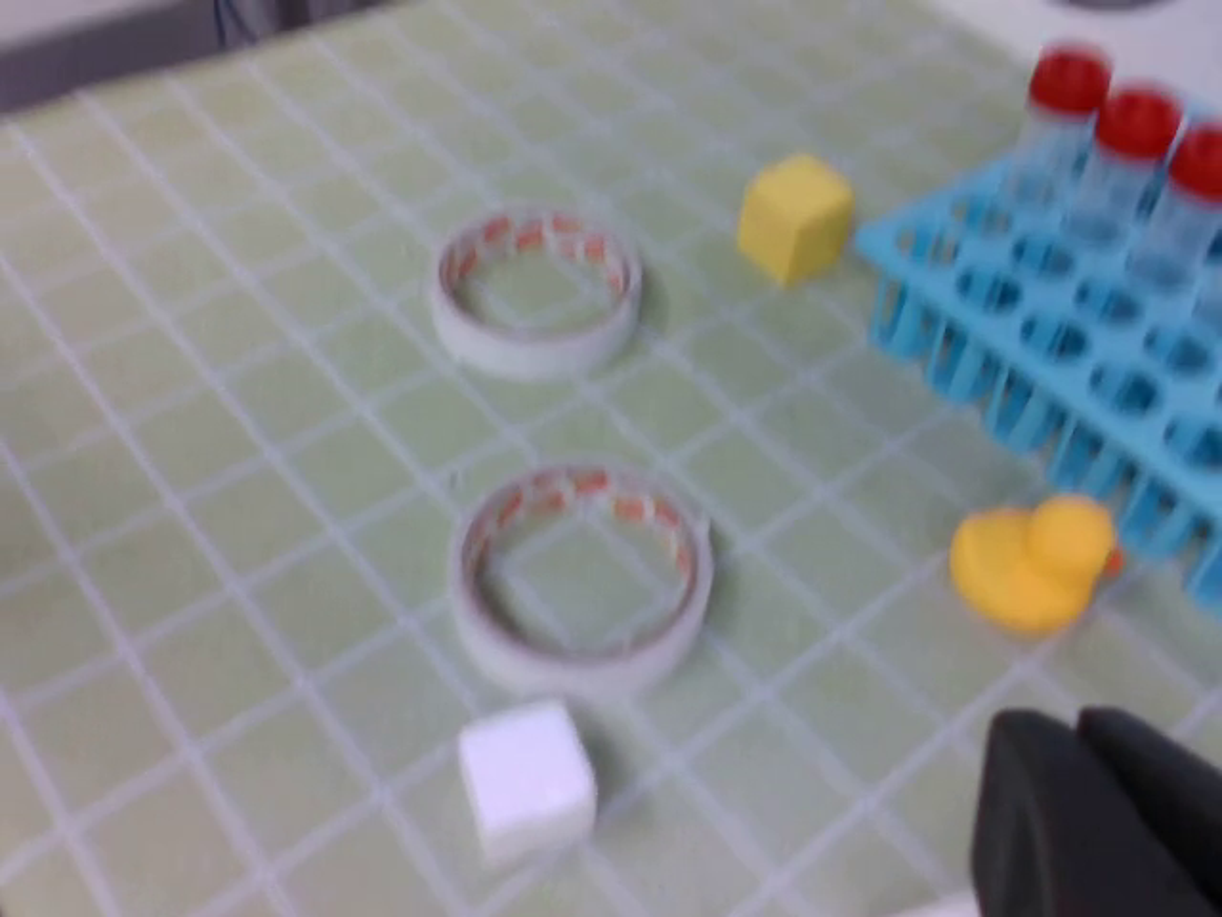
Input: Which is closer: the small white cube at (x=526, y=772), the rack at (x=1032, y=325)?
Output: The small white cube
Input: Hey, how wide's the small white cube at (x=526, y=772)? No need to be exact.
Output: 4 cm
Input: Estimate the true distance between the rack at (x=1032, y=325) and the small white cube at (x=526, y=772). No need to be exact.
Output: 29 cm
